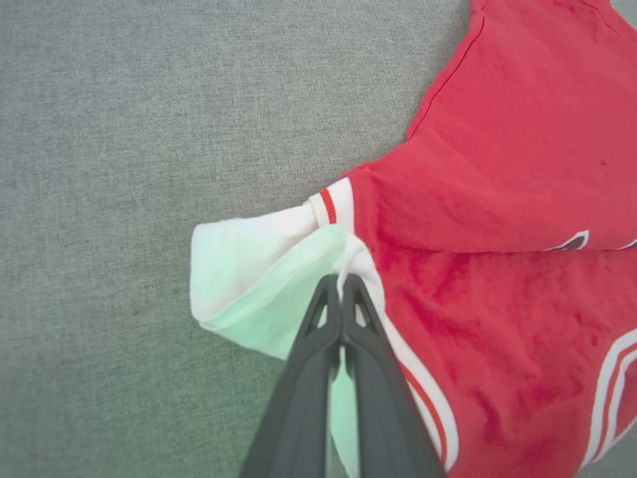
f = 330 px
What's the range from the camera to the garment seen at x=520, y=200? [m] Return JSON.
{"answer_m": 0.131}
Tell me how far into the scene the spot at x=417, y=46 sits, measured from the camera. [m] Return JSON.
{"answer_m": 0.184}
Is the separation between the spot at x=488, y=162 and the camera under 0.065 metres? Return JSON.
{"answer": false}
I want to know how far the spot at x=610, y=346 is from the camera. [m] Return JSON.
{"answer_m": 0.148}
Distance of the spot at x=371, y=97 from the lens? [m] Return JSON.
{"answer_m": 0.170}
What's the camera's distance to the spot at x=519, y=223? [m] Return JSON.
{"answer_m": 0.130}
